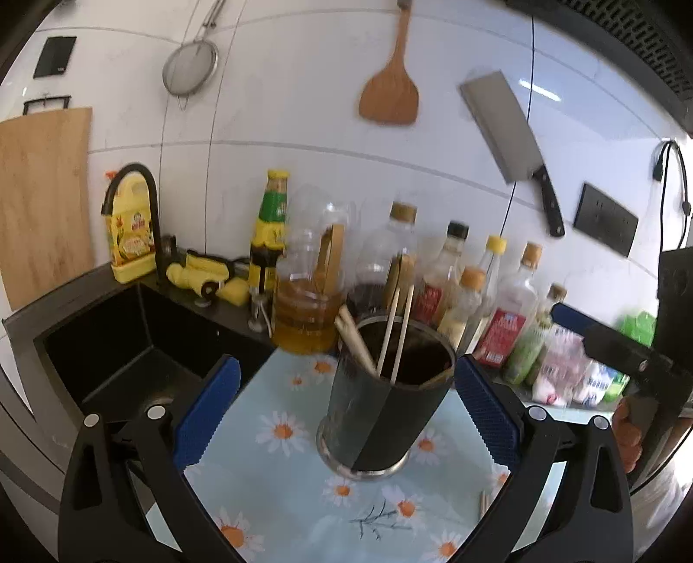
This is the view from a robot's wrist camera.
Estimate depth: the point at (x=305, y=444). Answer: 274 mm
Estimate depth: the point at (x=288, y=419). Answer: 302 mm
Estimate depth: the point at (x=345, y=372). Answer: 212 mm
